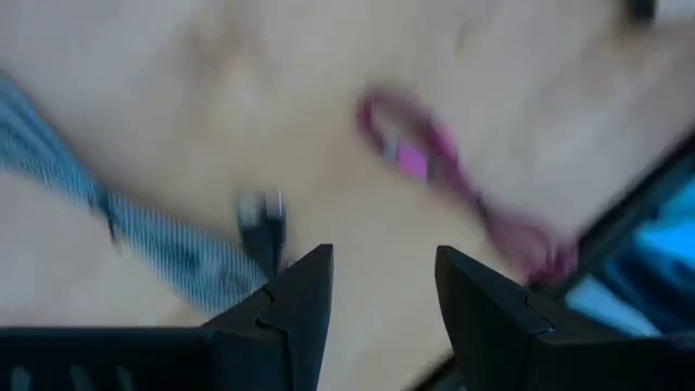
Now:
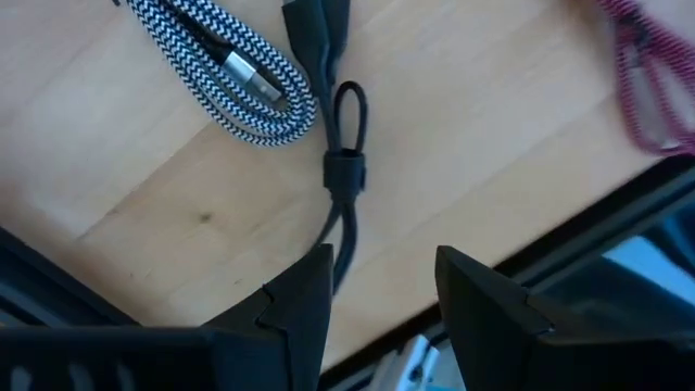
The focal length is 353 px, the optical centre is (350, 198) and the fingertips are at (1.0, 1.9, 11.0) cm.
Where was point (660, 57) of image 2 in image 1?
[498, 226]
